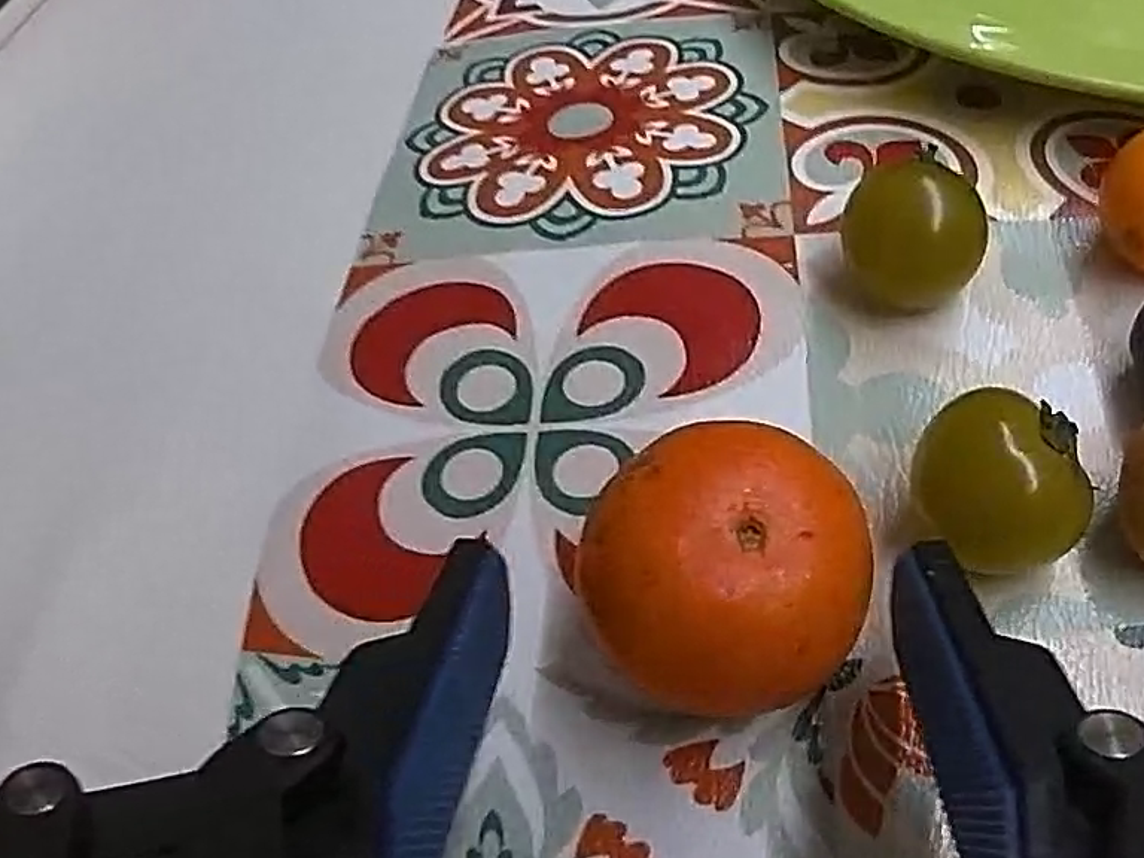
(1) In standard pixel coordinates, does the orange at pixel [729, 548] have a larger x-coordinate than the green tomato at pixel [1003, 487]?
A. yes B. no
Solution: B
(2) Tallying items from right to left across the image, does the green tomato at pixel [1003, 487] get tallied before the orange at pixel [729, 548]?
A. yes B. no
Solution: A
